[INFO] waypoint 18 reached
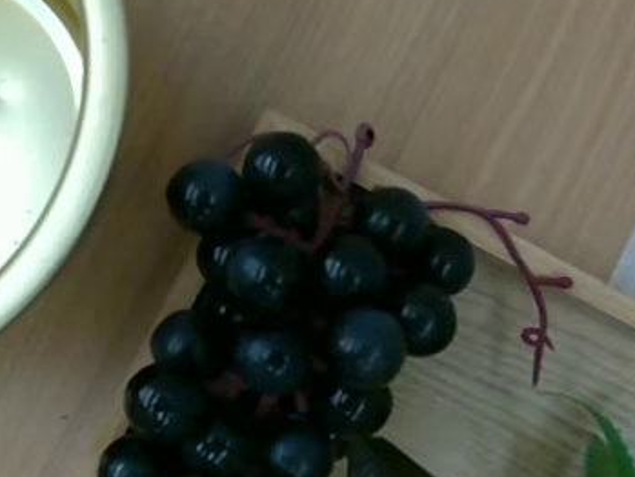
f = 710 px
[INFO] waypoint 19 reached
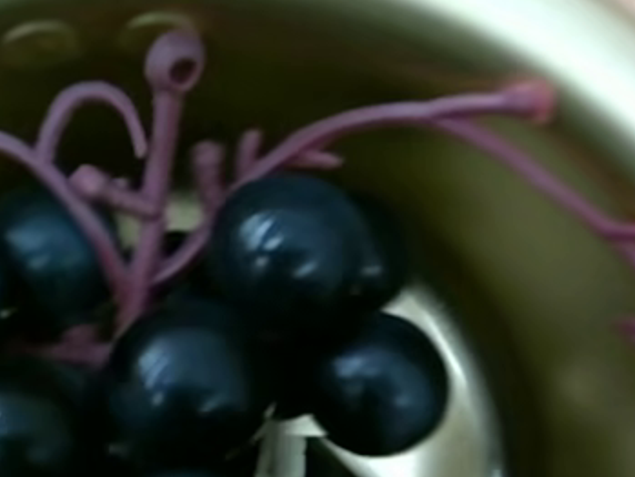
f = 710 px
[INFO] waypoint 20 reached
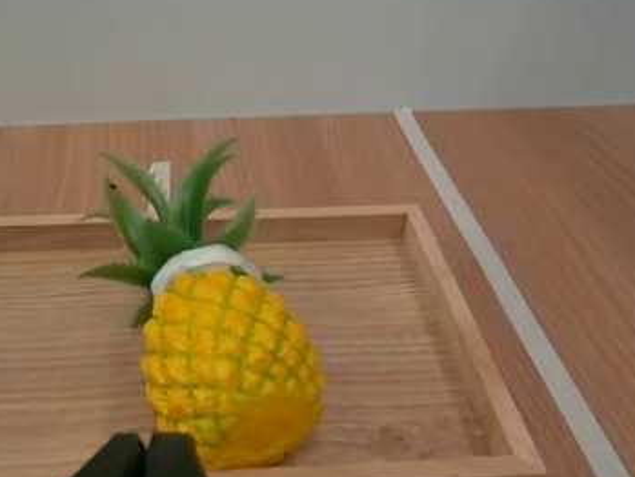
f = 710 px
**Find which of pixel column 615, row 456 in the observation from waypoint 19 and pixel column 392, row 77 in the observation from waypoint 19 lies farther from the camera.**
Pixel column 615, row 456 in the observation from waypoint 19.

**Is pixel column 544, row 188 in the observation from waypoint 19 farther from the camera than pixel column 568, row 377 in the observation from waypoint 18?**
No.

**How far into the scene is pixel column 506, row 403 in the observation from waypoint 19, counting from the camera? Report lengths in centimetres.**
About 13.8 cm.

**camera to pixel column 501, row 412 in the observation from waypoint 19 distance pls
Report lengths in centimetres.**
About 14.0 cm.

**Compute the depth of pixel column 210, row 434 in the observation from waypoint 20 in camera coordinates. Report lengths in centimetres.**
About 20.8 cm.

